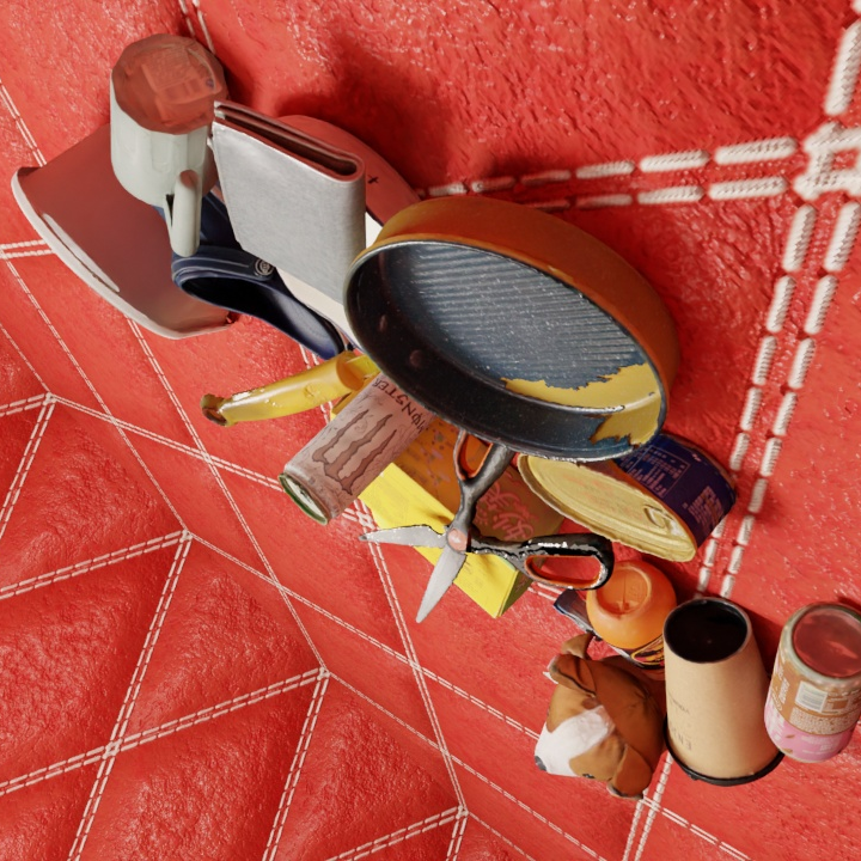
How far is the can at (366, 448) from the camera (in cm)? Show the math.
Opposite edges: (406, 394), (297, 504)
Physical span across the view ≈ 12.3 cm
Apparent span = sqrt((406 - 297)^2 + (504 - 394)^2) = 155 px
Focal length ≈ 1100 px
Depth = focal length * physical span / apparent span = 1100 * 12.3 / 155 = 87.3 cm
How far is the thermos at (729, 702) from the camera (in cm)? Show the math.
Opposite edges: (698, 597), (730, 785)
Physical span across the view ≈ 14.1 cm
Apparent span = sqrt((730 - 698)^2 + (785 - 597)^2) = 191 px
Depth = focal length * physical span / apparent span = 1100 * 14.1 / 191 = 81.2 cm
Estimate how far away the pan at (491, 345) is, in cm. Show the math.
Opposite edges: (355, 261), (666, 415)
Physical span across the view ≈ 21.6 cm
Apparent span = sqrt((666 - 355)^2 + (415 - 261)^2) = 347 px
Depth = focal length * physical span / apparent span = 1100 * 21.6 / 347 = 68.5 cm
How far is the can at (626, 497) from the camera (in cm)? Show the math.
Opposite edges: (520, 456), (704, 542)
Physical span across the view ≈ 13.1 cm
Apparent span = sqrt((704 - 520)^2 + (542 - 456)^2) = 203 px
Depth = focal length * physical span / apparent span = 1100 * 13.1 / 203 = 71.0 cm
